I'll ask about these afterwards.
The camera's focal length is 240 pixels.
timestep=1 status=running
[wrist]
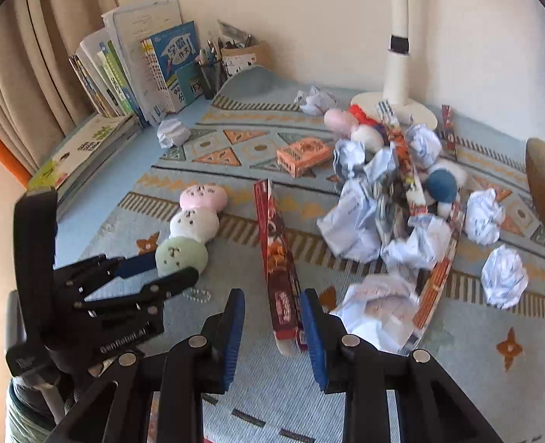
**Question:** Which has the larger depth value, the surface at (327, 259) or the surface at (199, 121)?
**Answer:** The surface at (199, 121).

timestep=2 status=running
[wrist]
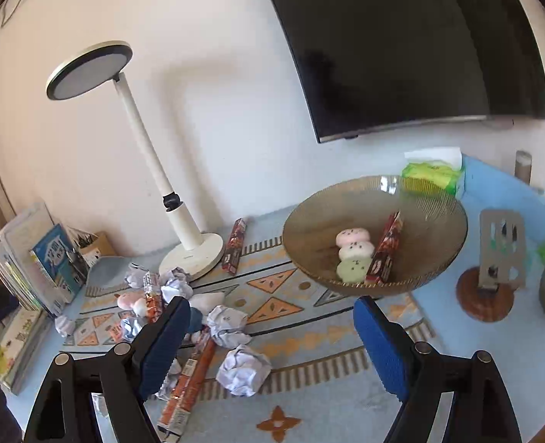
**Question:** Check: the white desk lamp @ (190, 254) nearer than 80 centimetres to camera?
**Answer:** Yes.

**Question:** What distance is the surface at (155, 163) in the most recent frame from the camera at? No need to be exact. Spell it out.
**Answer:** Forty-two centimetres.

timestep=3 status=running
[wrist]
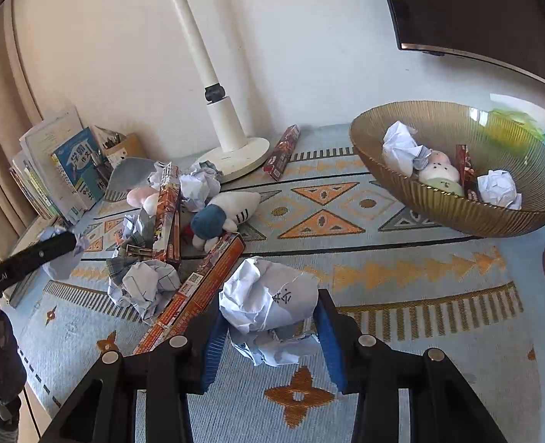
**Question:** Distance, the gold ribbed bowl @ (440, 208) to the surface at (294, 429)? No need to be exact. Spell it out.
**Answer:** Seventeen centimetres.

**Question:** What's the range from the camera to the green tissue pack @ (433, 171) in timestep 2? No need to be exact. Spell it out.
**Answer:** Thirty-nine centimetres.

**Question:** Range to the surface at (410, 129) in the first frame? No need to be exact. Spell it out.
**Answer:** Twenty-two centimetres.

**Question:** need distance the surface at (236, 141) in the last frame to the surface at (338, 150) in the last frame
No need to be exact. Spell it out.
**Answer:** Eighteen centimetres.

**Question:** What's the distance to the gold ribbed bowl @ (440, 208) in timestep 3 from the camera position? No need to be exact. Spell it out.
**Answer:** Thirteen centimetres.

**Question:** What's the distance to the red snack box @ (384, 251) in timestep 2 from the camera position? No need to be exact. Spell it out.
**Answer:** Thirty centimetres.

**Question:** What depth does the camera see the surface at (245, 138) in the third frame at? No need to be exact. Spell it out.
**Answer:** Forty-three centimetres.

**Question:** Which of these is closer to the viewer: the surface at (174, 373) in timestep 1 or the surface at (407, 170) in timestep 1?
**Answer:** The surface at (174, 373) in timestep 1.

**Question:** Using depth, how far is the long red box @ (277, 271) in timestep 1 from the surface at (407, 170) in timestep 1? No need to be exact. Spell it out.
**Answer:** Fifteen centimetres.

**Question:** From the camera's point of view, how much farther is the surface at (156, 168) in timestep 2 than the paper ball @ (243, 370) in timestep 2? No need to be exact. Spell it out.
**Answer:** Twenty-two centimetres.

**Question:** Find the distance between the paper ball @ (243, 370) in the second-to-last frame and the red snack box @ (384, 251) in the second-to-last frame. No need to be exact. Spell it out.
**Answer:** Twenty-three centimetres.

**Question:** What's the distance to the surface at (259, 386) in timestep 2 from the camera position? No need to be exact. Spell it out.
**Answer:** Twenty centimetres.

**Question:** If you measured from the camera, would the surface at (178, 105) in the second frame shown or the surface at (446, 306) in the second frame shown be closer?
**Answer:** The surface at (446, 306) in the second frame shown.

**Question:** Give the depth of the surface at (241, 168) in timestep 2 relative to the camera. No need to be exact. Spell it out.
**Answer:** Fifty-one centimetres.

